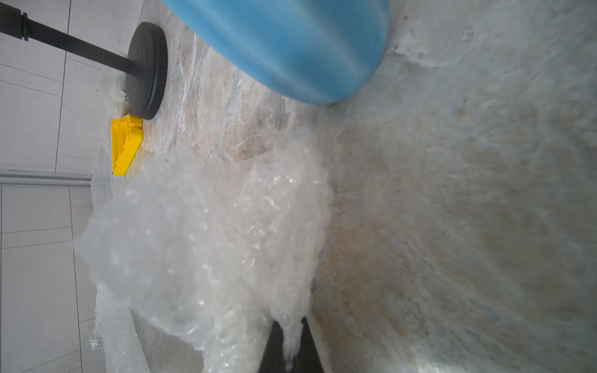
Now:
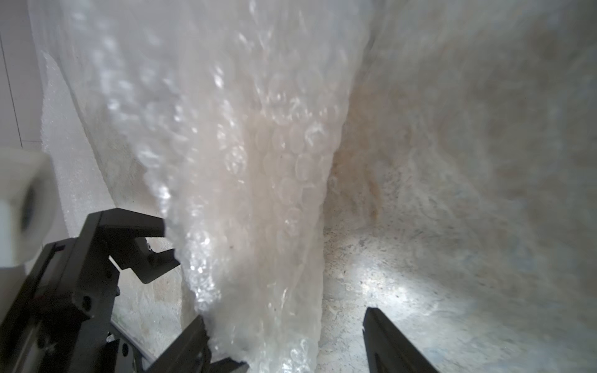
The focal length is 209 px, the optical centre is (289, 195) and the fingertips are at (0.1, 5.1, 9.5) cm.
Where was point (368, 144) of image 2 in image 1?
[371, 277]
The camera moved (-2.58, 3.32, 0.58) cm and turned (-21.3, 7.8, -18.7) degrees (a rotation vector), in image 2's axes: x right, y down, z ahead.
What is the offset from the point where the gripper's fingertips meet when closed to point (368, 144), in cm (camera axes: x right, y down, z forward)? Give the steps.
Same point in image 1: (371, 277)
Lens distortion: small, but non-square pixels can throw off triangulation
Estimated depth ≈ 11.8 cm
Right of the camera ≈ 4.5 cm
Down from the camera ≈ -2.7 cm
Offset = (right, down, depth) - fingertips = (4.5, -2.7, 11.8) - (0.1, 5.1, 9.5) = (4.4, -7.8, 2.3) cm
Between the fingers? no
